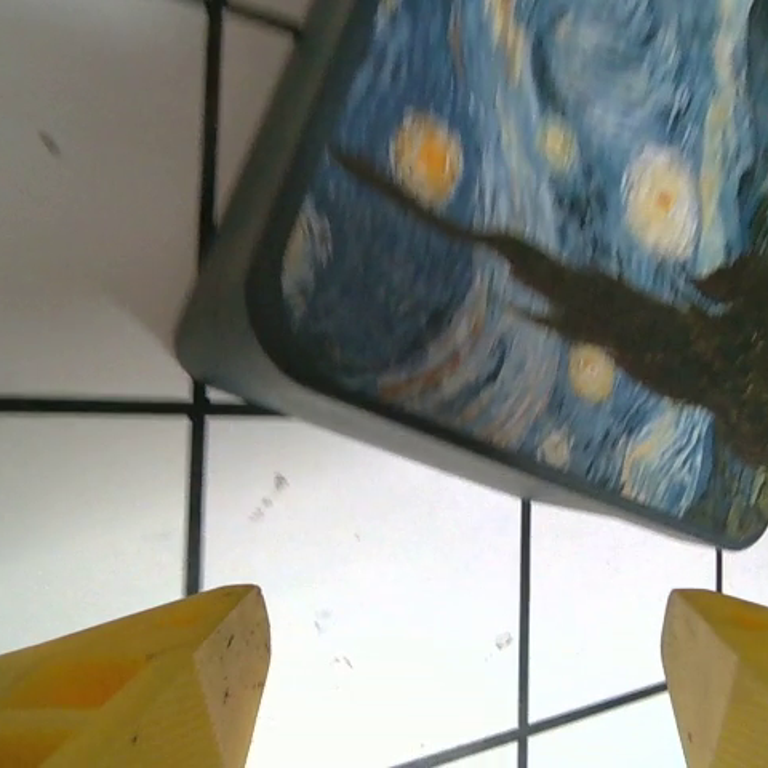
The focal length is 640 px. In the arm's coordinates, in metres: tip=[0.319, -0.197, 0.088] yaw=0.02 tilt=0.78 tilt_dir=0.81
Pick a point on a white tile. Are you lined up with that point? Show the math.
White tile: pixel (383, 559)
Going straight down, the gripper lands at: (282, 538)
Gap right in the picture ≈ 0.028 m
Gap up in the picture ≈ -0.008 m
Picture right, in the arm's axes = (cos(yaw), sin(yaw)) = (cos(0.02), sin(0.02)) = (1.000, 0.020)
Picture up, in the arm's axes = (-sin(yaw), cos(yaw)) = (-0.020, 1.000)
Move = gap right × picture right + gap up × picture up = 0.028 × (1.000, 0.020) + (-0.008) × (-0.020, 1.000) = (0.028, -0.007) m
New position = tip + move = (0.319, -0.197) + (0.028, -0.007) = (0.347, -0.204) m
Distance to move = √(0.028² + (-0.007)²) = 0.029 m
Lined up (within 0.02 m)? 0.029 ≥ 0.02, so no
